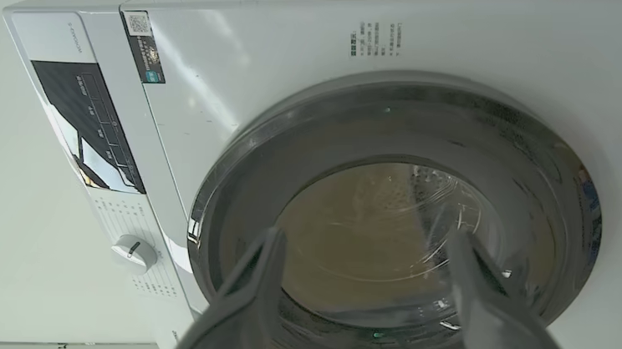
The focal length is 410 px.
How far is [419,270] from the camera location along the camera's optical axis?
1.933 ft

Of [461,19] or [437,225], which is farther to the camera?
[437,225]

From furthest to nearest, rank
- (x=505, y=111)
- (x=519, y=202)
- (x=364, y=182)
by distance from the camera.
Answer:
(x=364, y=182) → (x=519, y=202) → (x=505, y=111)

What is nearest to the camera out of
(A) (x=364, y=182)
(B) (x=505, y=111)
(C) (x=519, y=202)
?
(B) (x=505, y=111)

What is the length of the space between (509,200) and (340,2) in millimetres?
266

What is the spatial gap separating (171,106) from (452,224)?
36.4 cm

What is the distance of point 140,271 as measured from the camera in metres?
0.581

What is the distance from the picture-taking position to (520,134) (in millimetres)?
373

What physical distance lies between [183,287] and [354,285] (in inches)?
9.74

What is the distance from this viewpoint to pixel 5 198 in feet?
3.804

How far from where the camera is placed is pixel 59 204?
115.6cm

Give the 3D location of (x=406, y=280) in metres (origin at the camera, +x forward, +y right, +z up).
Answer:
(0.604, 0.144, -0.160)

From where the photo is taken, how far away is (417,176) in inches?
19.40

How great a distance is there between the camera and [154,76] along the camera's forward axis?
16.84 inches

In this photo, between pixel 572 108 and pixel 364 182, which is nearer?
pixel 572 108

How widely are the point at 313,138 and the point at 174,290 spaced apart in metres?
0.354

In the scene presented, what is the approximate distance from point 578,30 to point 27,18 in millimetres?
504

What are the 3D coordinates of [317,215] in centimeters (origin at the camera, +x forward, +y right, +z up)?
(51.8, 0.7, -5.2)

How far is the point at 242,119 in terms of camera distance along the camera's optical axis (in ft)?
1.448

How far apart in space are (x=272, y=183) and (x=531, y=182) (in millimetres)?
270

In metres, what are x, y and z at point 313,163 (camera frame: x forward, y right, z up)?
(0.430, 0.002, 0.012)

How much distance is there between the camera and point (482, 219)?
50.3cm
